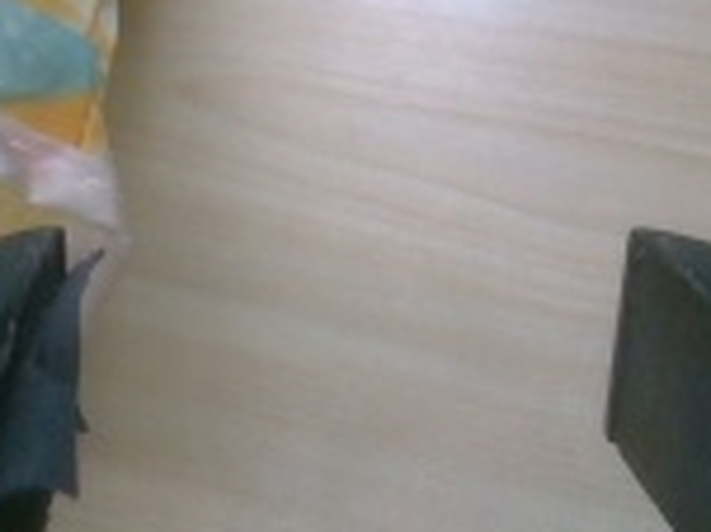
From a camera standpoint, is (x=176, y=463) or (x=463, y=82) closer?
(x=176, y=463)

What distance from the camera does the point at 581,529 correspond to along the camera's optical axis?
17.0 centimetres

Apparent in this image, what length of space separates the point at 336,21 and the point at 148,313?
9.3cm

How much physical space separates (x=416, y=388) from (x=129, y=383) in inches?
2.05

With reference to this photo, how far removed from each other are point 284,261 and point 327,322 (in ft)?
0.056

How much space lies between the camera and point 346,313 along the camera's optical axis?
19.5 centimetres

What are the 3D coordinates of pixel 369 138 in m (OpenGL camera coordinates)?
(0.003, 0.028, -0.224)

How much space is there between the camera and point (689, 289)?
0.091 m

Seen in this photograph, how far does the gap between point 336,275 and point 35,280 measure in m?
0.116

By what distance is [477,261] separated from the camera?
203mm

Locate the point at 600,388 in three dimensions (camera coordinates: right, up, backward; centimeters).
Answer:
(4.2, -2.1, -18.6)

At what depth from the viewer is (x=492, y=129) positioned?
22.5 centimetres

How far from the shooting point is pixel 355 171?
217 millimetres

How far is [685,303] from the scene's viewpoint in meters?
0.092

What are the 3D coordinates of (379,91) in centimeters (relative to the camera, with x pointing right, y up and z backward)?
(0.5, 4.0, -23.3)

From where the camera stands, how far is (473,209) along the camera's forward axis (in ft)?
0.693

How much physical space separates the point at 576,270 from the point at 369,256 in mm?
40

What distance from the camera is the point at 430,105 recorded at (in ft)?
0.754
